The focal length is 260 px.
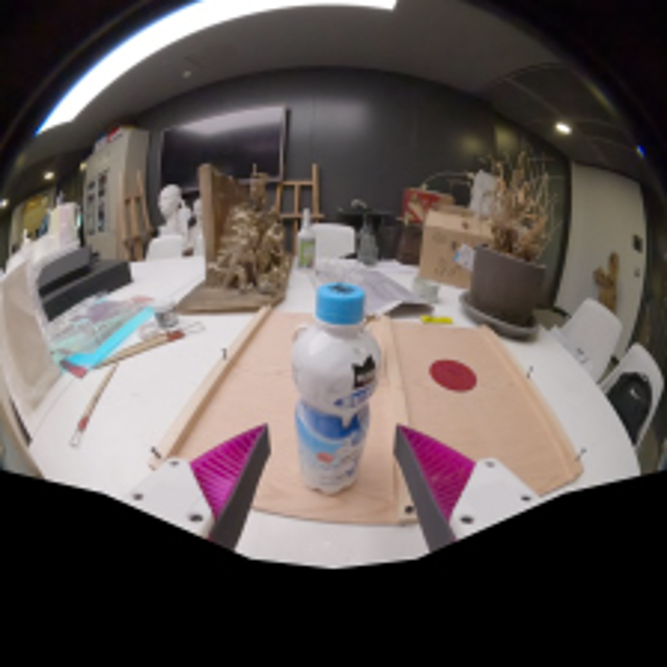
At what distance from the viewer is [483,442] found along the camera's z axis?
0.290m

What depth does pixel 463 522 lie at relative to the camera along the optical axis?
0.058 m

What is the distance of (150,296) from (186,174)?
7.372ft

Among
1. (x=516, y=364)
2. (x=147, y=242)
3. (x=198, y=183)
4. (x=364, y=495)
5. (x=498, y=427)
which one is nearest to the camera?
(x=364, y=495)

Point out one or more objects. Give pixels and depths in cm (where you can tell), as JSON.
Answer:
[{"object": "bottle", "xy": [334, 388], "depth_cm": 15.7}, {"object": "red disc", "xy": [454, 376], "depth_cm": 42.3}, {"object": "bench", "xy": [90, 448]}, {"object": "board", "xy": [209, 418], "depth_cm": 31.1}]

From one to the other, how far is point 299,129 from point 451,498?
2.811 meters

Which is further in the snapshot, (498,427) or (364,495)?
(498,427)

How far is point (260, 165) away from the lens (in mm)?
2065

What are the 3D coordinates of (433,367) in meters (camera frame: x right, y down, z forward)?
(0.176, 0.064, 0.443)

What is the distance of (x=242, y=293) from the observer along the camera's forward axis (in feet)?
2.040

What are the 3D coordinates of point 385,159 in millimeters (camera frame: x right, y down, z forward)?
(493, -1689, 2099)

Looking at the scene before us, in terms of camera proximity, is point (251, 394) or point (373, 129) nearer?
point (251, 394)

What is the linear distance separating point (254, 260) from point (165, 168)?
2679mm

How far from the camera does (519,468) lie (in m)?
0.238

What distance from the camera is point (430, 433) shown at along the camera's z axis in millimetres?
312

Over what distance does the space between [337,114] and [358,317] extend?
2743 millimetres

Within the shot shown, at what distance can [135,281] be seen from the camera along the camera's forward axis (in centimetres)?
85.8

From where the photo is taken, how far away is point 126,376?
1.164ft
